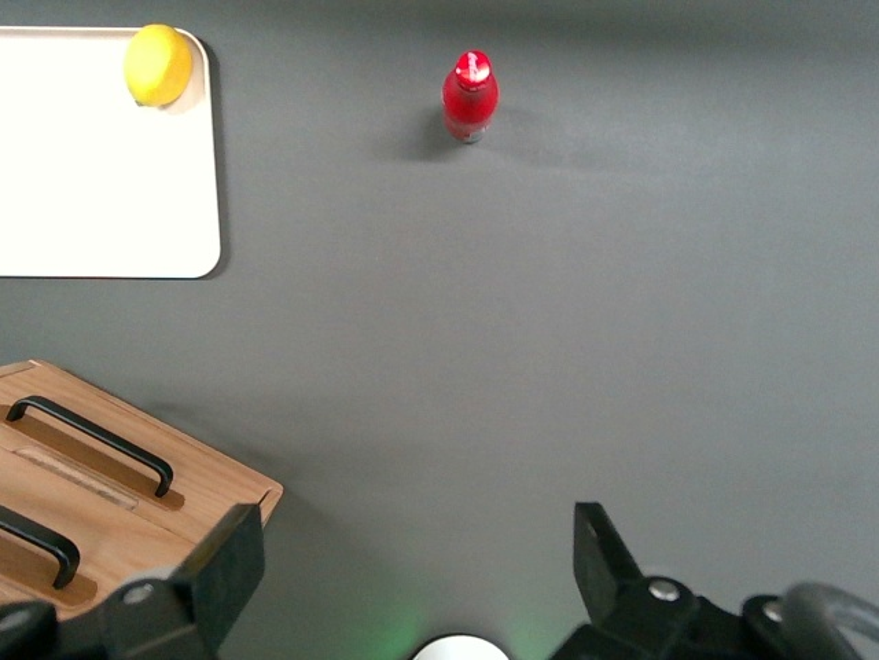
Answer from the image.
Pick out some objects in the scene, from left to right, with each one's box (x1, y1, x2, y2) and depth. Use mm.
white tray: [0, 26, 220, 278], 591 mm
wooden box: [0, 360, 283, 619], 465 mm
yellow lemon: [124, 23, 192, 106], 530 mm
red bottle: [442, 51, 500, 143], 443 mm

